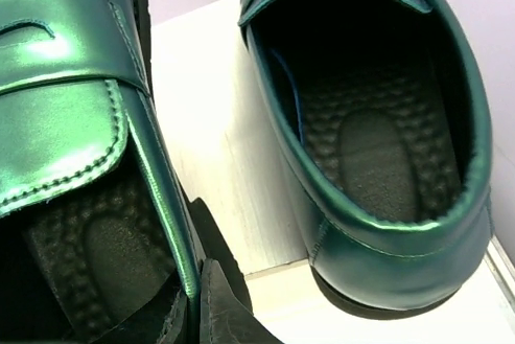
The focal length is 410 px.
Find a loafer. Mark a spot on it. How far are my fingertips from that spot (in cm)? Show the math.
Where the fingertips would meet: pixel (198, 269), depth ≈ 14.9 cm
Loafer: pixel (370, 79), depth ≈ 20.7 cm
Forward = object depth - fingertip depth = 20.7 - 14.9 = 5.8 cm
Right of the fingertips ≈ 8.4 cm
Down from the fingertips ≈ -8.8 cm
Straight-line distance = √(forward² + right² + down²) = √(5.8² + 8.4² + (-8.8)²) = 13.5 cm
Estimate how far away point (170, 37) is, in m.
0.29
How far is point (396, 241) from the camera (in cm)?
12.5
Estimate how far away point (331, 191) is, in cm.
13.4
